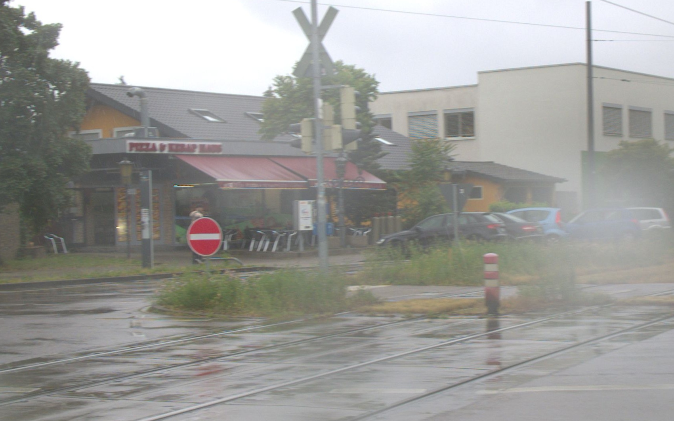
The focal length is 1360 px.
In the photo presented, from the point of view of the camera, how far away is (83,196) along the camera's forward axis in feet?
135

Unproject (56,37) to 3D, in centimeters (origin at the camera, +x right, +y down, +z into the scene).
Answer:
(-832, -509, 4015)

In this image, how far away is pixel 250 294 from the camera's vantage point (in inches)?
760

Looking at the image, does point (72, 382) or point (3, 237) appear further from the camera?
point (3, 237)

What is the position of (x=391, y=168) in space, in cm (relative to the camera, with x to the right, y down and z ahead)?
(220, -170, 5471)

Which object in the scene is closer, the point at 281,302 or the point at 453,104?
the point at 281,302

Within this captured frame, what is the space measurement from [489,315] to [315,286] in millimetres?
3128

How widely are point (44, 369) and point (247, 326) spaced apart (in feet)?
25.6

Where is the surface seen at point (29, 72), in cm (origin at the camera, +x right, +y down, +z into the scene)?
(-863, -386, 3803)

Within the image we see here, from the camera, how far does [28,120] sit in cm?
3800

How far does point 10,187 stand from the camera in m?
38.1

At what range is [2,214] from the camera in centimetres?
3958

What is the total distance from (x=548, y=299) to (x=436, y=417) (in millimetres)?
10415

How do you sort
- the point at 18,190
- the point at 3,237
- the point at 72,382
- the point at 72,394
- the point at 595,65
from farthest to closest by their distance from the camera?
1. the point at 595,65
2. the point at 3,237
3. the point at 18,190
4. the point at 72,382
5. the point at 72,394

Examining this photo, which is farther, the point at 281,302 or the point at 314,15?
the point at 314,15

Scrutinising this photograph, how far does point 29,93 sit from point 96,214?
10.9 meters

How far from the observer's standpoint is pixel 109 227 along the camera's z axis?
179ft

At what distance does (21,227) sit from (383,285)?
23.0 m

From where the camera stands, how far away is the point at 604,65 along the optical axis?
75835 millimetres

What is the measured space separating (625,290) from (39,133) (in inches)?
816

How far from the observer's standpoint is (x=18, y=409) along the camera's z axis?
10.7 metres

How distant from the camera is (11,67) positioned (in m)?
38.9

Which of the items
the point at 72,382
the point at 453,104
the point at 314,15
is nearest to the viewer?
the point at 72,382
